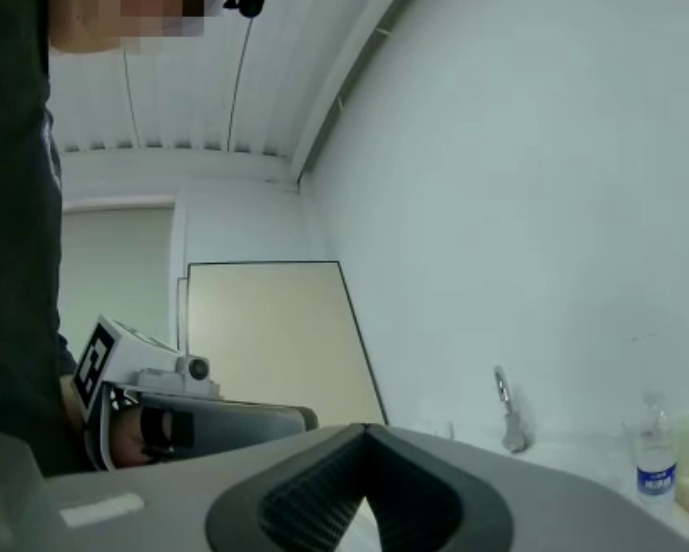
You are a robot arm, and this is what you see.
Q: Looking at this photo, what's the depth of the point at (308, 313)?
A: It's roughly 1382 millimeters from the lens.
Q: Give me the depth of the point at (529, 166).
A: I'd say 581 millimeters.
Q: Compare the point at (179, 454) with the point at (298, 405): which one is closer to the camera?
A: It's the point at (179, 454).
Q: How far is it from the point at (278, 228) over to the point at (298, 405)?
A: Around 1310 millimeters.
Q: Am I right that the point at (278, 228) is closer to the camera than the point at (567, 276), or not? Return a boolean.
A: false
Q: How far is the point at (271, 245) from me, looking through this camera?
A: Estimated at 1836 millimeters.
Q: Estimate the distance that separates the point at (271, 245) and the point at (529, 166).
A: Looks like 1635 millimeters.
